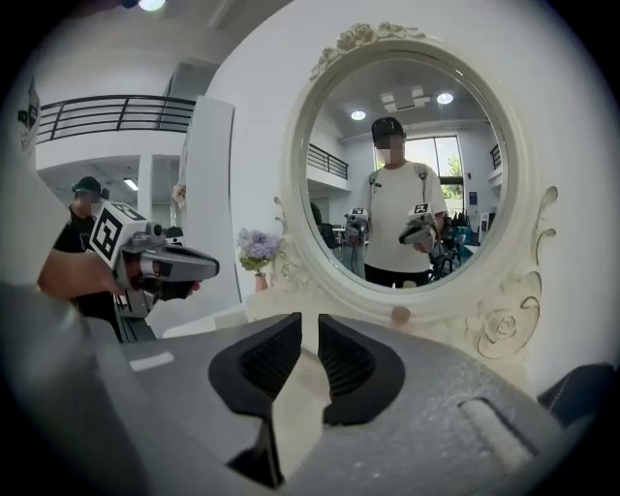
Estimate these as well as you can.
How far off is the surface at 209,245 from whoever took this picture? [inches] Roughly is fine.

30

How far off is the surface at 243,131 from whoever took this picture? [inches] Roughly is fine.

24

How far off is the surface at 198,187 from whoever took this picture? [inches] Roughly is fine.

26

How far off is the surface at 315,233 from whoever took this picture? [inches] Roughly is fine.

15

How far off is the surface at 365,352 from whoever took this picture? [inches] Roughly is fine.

2

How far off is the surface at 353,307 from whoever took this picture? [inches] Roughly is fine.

12

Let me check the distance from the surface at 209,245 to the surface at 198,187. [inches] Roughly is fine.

13

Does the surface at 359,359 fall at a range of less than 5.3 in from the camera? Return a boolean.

true

